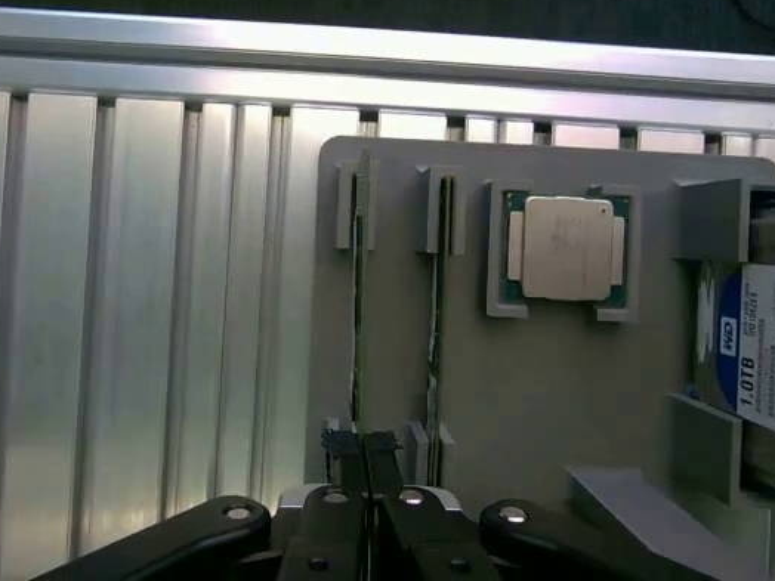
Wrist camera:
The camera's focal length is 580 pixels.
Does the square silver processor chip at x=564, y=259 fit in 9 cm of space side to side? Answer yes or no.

Yes.

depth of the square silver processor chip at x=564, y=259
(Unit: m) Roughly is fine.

0.24 m.

